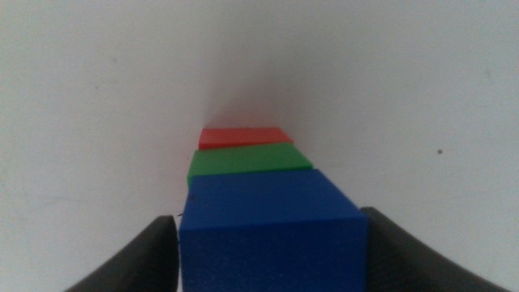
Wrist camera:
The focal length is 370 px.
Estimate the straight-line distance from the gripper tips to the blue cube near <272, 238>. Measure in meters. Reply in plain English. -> The distance from the fingertips to the blue cube near <272, 238> is 0.007 m.
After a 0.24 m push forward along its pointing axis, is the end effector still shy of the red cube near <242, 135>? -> no
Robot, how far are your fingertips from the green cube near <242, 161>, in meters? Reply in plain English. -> Measured at the fingertips, my distance to the green cube near <242, 161> is 0.068 m.
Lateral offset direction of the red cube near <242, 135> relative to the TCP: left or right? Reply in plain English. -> Relative to the end effector, the red cube near <242, 135> falls on the left.
